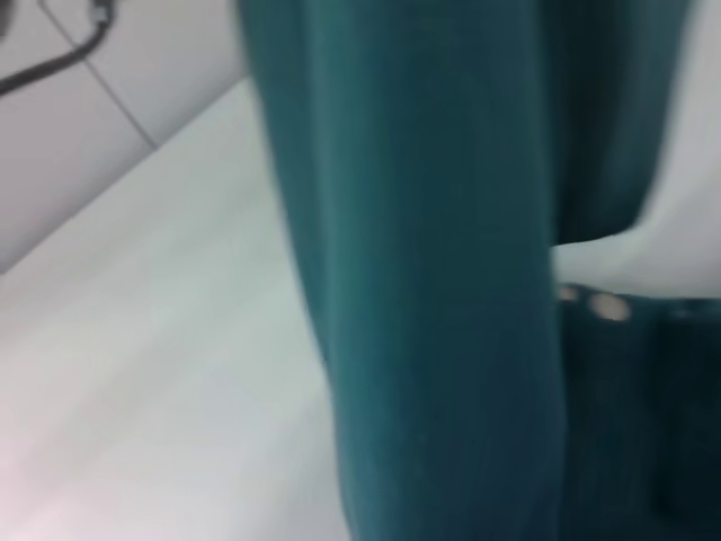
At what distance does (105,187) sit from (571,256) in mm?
608

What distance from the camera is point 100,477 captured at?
410mm

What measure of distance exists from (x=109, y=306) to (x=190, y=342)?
136 mm

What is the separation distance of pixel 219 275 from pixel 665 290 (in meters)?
0.32

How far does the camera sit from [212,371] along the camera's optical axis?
0.43 m

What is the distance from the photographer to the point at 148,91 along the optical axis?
798mm

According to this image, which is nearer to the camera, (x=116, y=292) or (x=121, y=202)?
(x=116, y=292)

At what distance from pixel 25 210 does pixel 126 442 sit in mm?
442

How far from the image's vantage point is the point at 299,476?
1.106 ft

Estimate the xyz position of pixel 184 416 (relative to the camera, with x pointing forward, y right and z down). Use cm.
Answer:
(41.4, -11.0, 8.6)

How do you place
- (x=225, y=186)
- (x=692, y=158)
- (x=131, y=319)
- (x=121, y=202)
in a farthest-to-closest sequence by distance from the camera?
1. (x=121, y=202)
2. (x=225, y=186)
3. (x=131, y=319)
4. (x=692, y=158)

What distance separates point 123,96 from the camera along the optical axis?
0.78 metres

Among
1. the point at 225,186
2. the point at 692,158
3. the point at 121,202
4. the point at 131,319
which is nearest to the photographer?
the point at 692,158

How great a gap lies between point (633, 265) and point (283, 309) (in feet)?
0.71

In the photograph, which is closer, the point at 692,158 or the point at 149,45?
the point at 692,158

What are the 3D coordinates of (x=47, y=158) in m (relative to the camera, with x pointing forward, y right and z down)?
(0.757, -0.350, -0.127)

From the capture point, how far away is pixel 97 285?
606 millimetres

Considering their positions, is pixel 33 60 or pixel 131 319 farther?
pixel 33 60

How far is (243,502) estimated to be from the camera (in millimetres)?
342

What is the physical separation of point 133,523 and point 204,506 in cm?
4.6

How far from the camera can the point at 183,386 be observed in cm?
43.7

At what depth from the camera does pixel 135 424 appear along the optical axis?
16.99 inches

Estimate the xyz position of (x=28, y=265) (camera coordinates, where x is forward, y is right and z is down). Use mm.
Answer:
(719, -353, -9)
